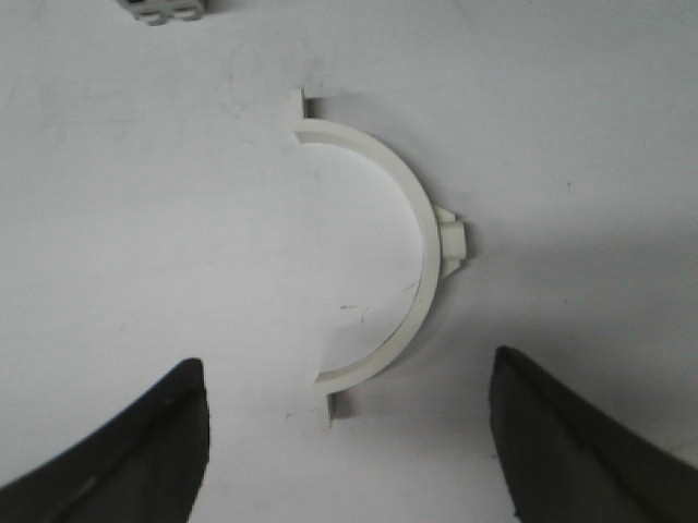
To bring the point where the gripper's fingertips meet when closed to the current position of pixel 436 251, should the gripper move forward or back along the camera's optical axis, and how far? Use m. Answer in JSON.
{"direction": "forward", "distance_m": 0.123}

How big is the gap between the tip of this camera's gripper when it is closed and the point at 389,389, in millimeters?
143

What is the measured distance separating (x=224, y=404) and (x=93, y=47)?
0.627 feet

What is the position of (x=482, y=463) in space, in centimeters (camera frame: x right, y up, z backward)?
(6.3, -9.9, -24.9)

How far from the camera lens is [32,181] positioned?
0.27 metres

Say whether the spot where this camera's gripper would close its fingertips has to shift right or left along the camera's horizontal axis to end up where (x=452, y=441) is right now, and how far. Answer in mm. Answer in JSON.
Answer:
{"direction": "right", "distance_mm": 47}

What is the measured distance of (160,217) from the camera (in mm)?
267

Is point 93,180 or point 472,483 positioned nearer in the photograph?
point 472,483

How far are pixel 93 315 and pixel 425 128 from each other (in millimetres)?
187

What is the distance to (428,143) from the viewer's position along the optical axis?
262 mm

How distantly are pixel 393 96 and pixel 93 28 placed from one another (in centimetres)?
15.7

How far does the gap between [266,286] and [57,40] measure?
0.544 ft

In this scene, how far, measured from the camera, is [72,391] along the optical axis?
0.863ft

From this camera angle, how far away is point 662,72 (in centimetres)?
25.8

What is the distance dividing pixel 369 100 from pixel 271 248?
0.09 meters

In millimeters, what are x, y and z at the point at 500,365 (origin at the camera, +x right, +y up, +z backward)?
(32, -24, -110)

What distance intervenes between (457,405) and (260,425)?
0.307ft

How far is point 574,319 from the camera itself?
252 mm

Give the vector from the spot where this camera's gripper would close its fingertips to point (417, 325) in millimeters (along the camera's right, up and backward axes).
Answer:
(30, -3, -127)

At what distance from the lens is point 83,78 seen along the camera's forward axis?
27.4 centimetres

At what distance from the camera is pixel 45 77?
0.28 m

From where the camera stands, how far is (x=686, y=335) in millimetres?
248

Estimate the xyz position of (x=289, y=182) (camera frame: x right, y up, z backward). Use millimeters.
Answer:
(-27, 33, -264)

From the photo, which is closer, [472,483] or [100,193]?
[472,483]
